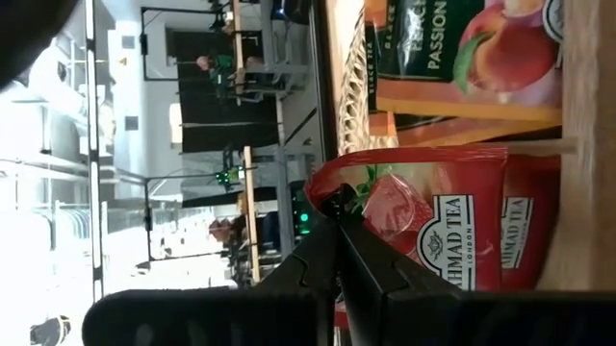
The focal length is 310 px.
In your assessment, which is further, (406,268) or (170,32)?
(170,32)

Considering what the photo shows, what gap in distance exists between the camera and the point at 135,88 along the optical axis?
3478 mm

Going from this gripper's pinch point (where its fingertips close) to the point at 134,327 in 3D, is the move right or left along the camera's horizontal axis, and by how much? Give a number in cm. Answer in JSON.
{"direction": "left", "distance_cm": 3.0}

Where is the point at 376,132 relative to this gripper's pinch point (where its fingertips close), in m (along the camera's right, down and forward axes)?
(0.021, -0.040, 0.036)

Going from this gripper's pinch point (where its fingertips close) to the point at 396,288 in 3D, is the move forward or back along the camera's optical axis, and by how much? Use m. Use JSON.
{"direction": "back", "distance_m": 0.051}

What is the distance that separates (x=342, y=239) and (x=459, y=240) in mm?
41

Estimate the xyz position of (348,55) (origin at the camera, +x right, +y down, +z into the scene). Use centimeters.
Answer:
(4.5, -13.8, 35.5)

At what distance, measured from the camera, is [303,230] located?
2674 mm

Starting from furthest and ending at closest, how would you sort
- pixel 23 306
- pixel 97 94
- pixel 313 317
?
pixel 97 94, pixel 23 306, pixel 313 317

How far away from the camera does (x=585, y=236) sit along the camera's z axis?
0.277 ft

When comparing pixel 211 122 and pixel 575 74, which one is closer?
pixel 575 74

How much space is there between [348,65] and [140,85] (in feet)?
12.46

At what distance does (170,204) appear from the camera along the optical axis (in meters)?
3.45

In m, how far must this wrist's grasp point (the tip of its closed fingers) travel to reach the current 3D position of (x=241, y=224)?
3.14

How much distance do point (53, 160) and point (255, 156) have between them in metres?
2.00

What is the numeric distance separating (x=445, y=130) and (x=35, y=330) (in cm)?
366.2

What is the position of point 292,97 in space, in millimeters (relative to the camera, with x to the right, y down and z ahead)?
(-212, -952, 3783)

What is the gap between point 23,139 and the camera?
2751 mm

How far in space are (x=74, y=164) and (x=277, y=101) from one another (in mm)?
2261

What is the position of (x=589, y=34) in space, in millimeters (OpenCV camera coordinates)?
(73, -37, 80)

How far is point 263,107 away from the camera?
3.69 m

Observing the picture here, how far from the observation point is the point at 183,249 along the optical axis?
3.45 metres

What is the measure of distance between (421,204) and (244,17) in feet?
11.82

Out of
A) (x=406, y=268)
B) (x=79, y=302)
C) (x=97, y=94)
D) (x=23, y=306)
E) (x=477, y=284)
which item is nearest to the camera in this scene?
(x=406, y=268)

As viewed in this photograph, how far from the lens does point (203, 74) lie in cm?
355.9

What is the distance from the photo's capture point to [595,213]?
0.08 meters

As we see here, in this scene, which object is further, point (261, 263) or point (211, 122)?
point (211, 122)
